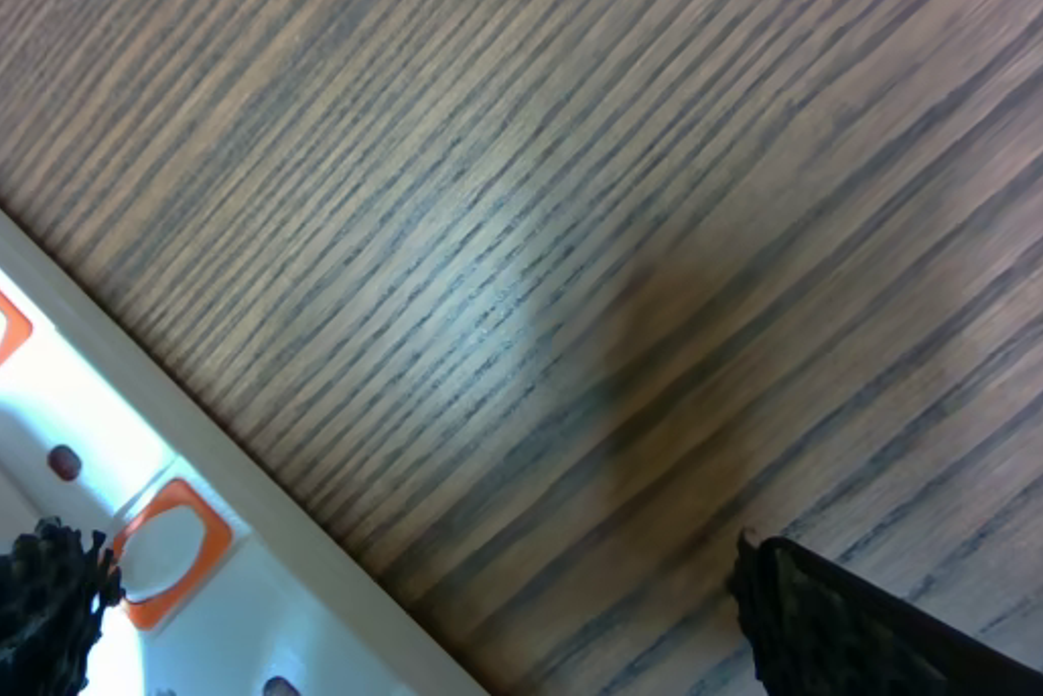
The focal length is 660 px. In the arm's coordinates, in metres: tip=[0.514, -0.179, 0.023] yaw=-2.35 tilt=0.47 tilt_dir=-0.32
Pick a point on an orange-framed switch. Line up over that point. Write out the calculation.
Orange-framed switch: at (165, 544)
Where the gripper would land: (466, 513)
Offset right in the image ≈ -0.049 m
Offset up in the image ≈ -0.003 m
Image right, in the arm's axes = (cos(yaw), sin(yaw)) = (cos(-2.35), sin(-2.35)) = (-0.703, -0.711)
Image up, in the arm's axes = (-sin(yaw), cos(yaw)) = (0.711, -0.703)
Move = offset right × image right + offset up × image up = -0.049 × (-0.703, -0.711) + (-0.003) × (0.711, -0.703) = (0.032, 0.037) m
Target = tip + move = (0.514, -0.179) + (0.032, 0.037) = (0.546, -0.142) m
Distance to move = √(0.032² + 0.037²) = 0.049 m
Lined up to begin with (within 0.02 m)? 0.049 ≥ 0.02, so no
